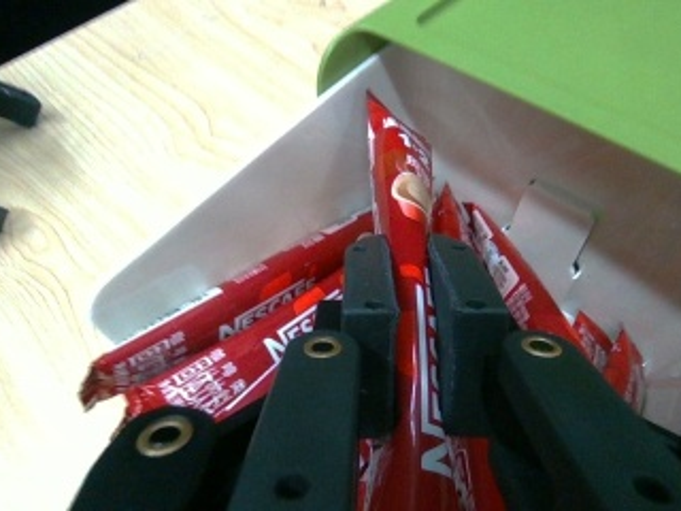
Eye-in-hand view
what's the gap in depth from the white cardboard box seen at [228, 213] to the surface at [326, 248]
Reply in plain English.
3.0 cm more distance.
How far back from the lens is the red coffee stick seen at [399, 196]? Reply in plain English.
I'd estimate 11.8 cm.
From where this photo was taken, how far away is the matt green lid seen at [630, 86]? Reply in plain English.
The matt green lid seen at [630, 86] sits about 11.5 cm away.
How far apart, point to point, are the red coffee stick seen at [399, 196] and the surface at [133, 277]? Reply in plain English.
Straight line: 7.0 cm.
